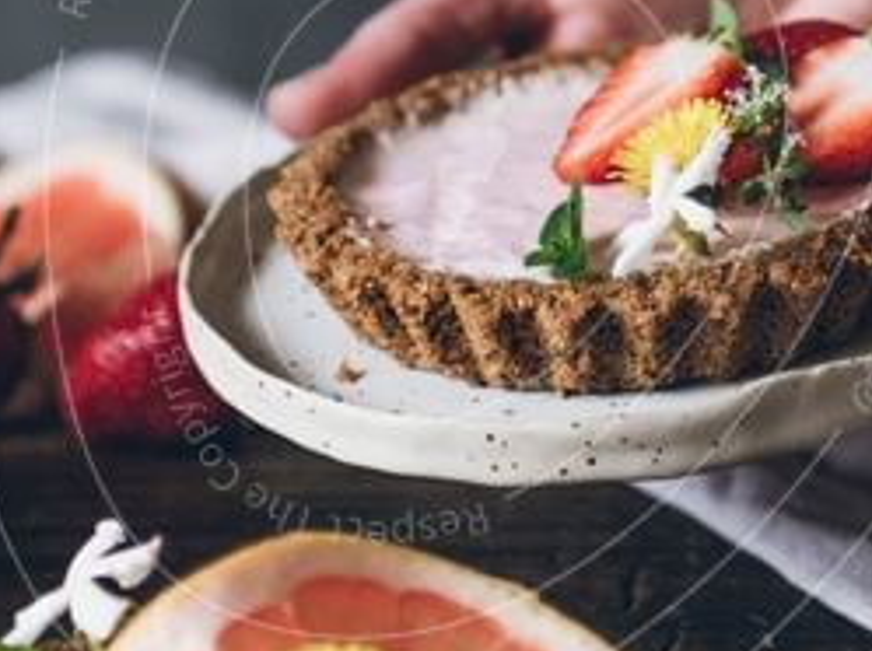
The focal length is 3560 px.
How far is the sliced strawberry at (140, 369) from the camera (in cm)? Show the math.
Endpoints: (146, 285), (199, 440)
True size: about 3.0 cm
Size in pixels = sqrt((199 - 146)^2 + (440 - 285)^2) = 164 px
Depth = focal length * true size / size in pixels = 3560 * 3.0 / 164 = 65.1 cm
